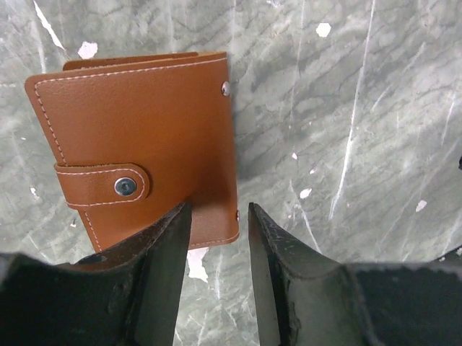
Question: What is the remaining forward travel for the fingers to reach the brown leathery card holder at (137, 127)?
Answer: 0.013 m

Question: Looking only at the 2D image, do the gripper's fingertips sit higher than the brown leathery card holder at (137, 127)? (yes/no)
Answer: no

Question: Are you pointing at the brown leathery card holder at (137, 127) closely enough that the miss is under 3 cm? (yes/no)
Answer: no

